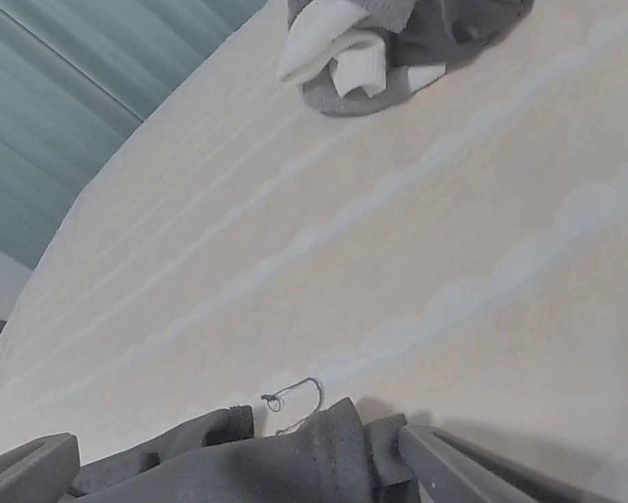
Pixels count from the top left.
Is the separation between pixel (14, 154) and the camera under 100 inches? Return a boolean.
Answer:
True
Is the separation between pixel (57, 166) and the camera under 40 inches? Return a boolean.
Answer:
False
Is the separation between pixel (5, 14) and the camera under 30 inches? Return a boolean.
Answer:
False
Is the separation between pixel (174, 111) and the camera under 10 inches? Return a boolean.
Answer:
False
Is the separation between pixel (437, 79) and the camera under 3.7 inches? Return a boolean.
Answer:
False
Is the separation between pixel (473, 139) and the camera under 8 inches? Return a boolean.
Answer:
True
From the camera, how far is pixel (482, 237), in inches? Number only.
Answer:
5.4
